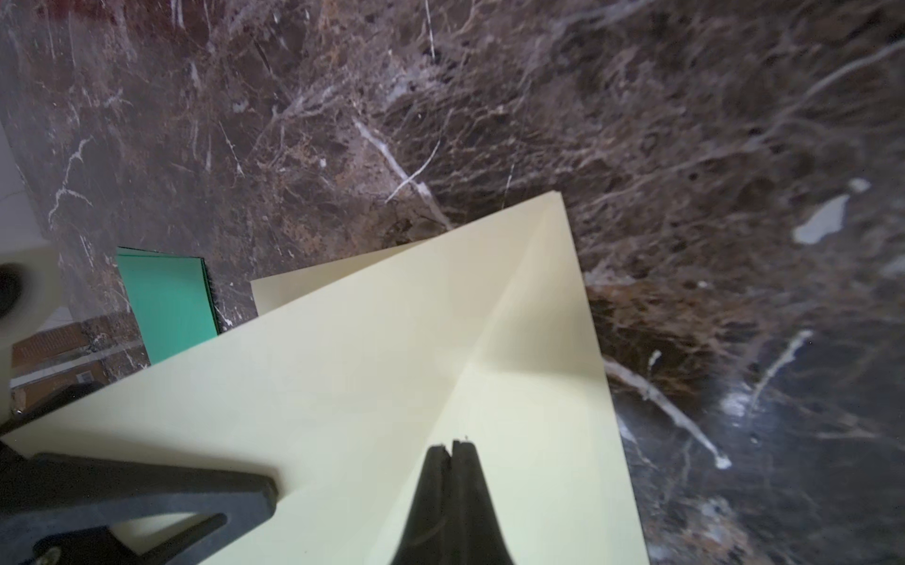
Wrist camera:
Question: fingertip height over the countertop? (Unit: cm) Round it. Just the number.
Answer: 4

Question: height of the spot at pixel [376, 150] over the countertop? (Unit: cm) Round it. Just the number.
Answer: 0

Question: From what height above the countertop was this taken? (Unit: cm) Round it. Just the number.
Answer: 11

